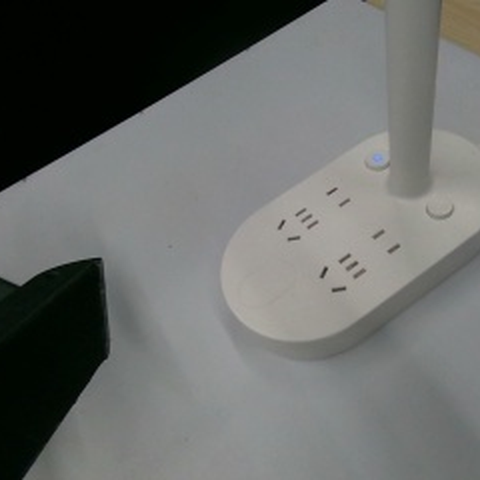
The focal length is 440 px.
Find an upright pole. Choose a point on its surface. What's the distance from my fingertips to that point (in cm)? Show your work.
Where the fingertips would meet: pixel (303, 265), depth ≈ 11.2 cm
Upright pole: pixel (413, 91), depth ≈ 19.7 cm
Ahead = object depth - fingertip depth = 19.7 - 11.2 = 8.5 cm
Right of the fingertips ≈ 5.7 cm
Down from the fingertips ≈ -7.4 cm
Total distance = sqrt(ahead^2 + right^2 + down^2) = sqrt(8.5^2 + 5.7^2 + (-7.4)^2) = 12.6 cm
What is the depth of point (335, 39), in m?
0.42
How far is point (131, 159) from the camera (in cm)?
39.6
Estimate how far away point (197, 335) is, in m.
0.28
